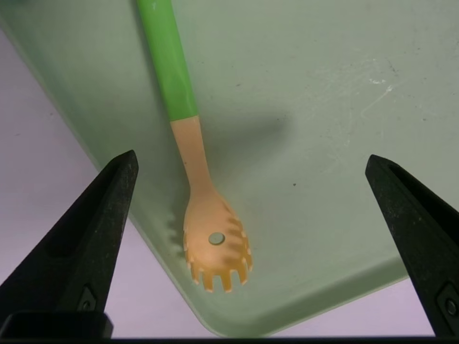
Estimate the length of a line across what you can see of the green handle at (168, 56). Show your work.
Real size ≈ 1.4 cm
Opposite edges: (153, 61), (183, 53)
Apparent size = √((183 - 153)² + (61 - 53)²) = 31 px
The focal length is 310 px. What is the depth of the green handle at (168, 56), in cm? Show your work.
Depth = focal length × real size / apparent size = 310 × 1.4 / 31 = 14.0 cm
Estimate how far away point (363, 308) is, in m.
0.215
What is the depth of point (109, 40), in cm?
14.3
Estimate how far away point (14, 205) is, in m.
0.168
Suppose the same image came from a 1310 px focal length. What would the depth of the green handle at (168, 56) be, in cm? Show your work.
Depth = focal length × real size / apparent size = 1310 × 1.4 / 31 = 59.2 cm
